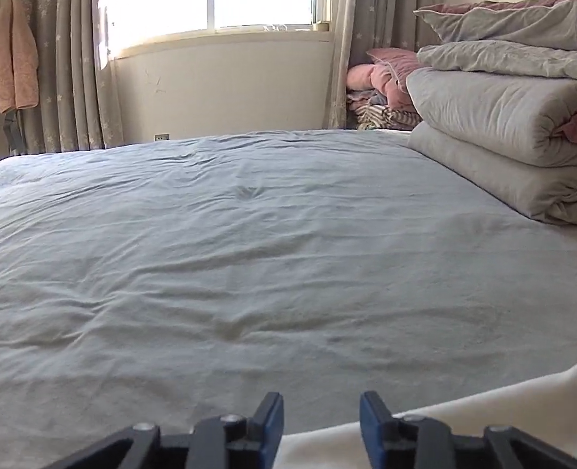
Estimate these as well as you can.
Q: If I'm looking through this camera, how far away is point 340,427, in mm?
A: about 206 millimeters
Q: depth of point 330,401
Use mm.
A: about 239 millimeters
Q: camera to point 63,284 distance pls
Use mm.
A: about 400 millimeters
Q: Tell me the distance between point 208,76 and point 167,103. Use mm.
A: about 285 millimeters
